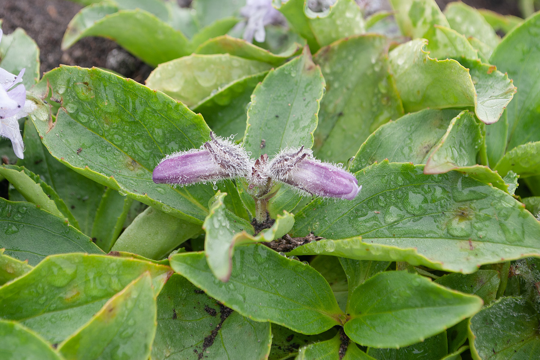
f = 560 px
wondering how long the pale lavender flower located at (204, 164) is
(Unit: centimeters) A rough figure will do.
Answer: 2
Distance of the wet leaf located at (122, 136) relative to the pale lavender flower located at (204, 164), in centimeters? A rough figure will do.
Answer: 3
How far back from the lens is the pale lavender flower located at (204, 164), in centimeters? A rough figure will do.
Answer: 12
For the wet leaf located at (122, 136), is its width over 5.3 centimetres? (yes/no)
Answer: no
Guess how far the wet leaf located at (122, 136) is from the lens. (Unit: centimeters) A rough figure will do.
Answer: 14
